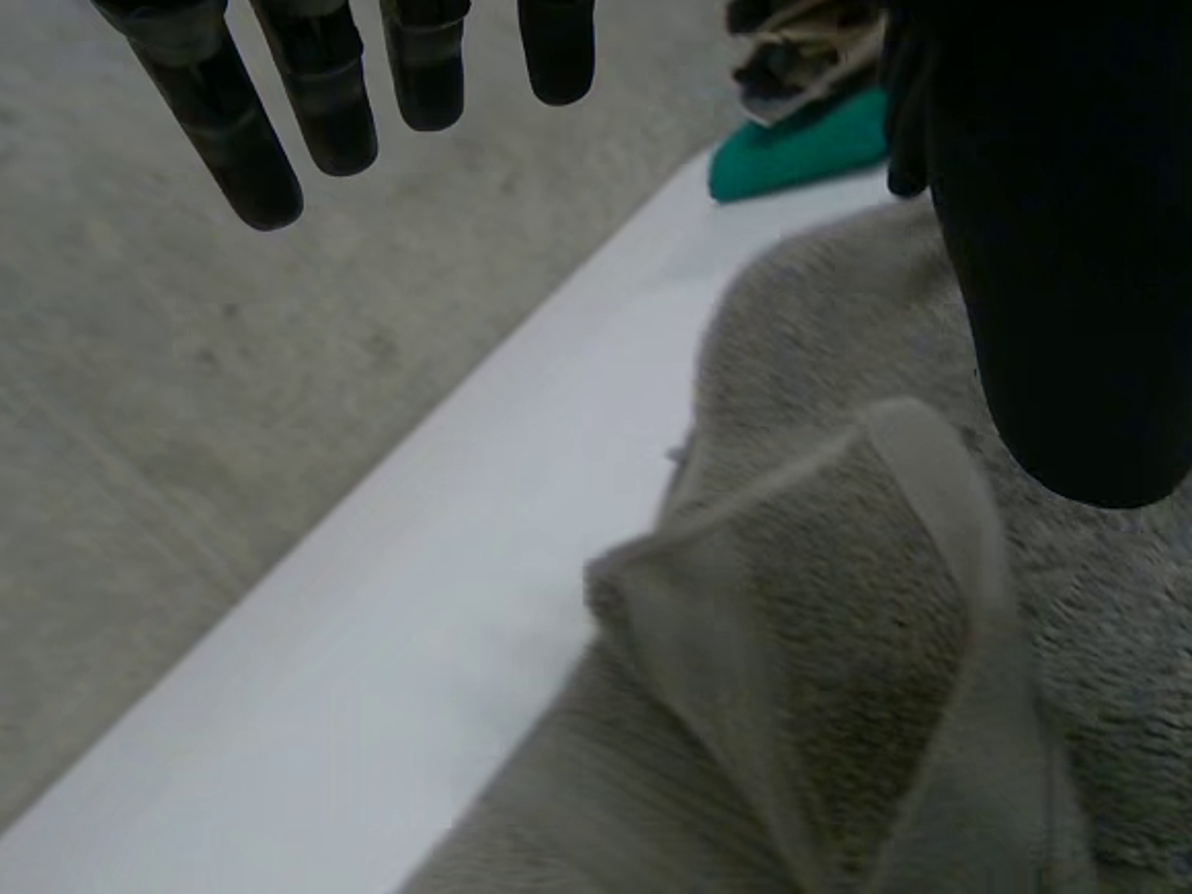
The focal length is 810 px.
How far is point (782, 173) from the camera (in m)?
0.556
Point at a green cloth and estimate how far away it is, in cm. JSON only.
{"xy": [758, 160], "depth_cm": 57.7}
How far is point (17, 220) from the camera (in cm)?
53.6
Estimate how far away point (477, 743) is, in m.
0.290
